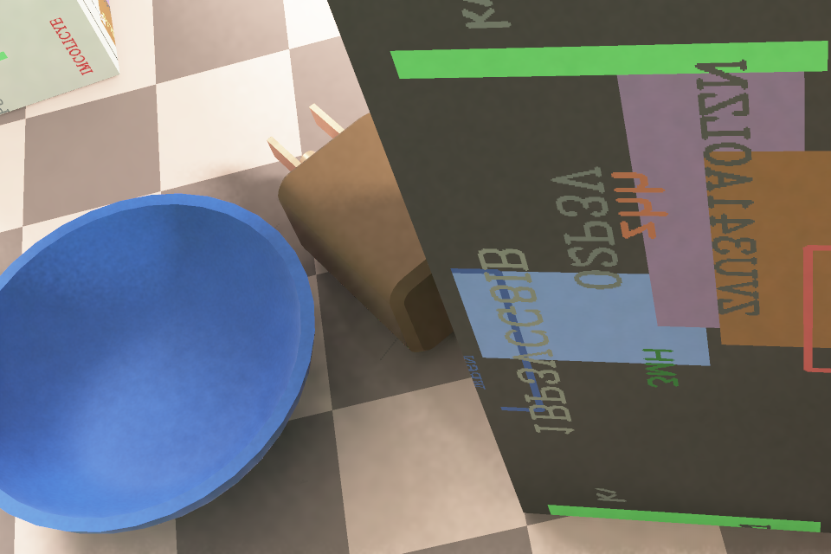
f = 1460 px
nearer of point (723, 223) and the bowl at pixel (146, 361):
point (723, 223)
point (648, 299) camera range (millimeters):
217
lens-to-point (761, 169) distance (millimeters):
187
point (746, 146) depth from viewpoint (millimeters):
183
